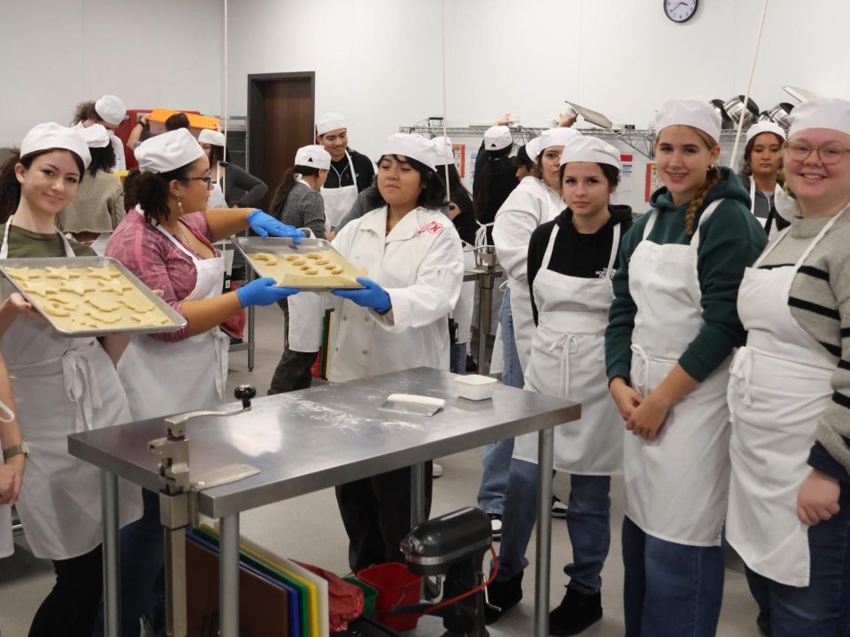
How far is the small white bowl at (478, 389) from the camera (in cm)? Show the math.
Opposite edges: (454, 382), (498, 382)
Physical size ~ 10.1 cm
Apparent size = 498 - 454 = 44 px
Focal length ~ 930 px
Depth = focal length * physical size / apparent size = 930 * 10.1 / 44 = 213.5 cm
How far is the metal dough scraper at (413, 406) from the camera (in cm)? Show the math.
Opposite edges: (386, 400), (443, 408)
Physical size ~ 12.7 cm
Apparent size = sqrt((443 - 386)**2 + (408 - 400)**2) = 58 px
Depth = focal length * physical size / apparent size = 930 * 12.7 / 58 = 203.6 cm
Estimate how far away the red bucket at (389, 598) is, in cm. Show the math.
Opposite edges: (396, 562), (396, 632)
Physical size ~ 16.9 cm
Apparent size = 632 - 562 = 70 px
Depth = focal length * physical size / apparent size = 930 * 16.9 / 70 = 224.5 cm
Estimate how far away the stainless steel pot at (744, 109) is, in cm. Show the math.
Opposite edges: (733, 97), (751, 125)
Physical size ~ 19.6 cm
Apparent size = sqrt((751 - 733)**2 + (125 - 97)**2) = 33 px
Depth = focal length * physical size / apparent size = 930 * 19.6 / 33 = 552.4 cm
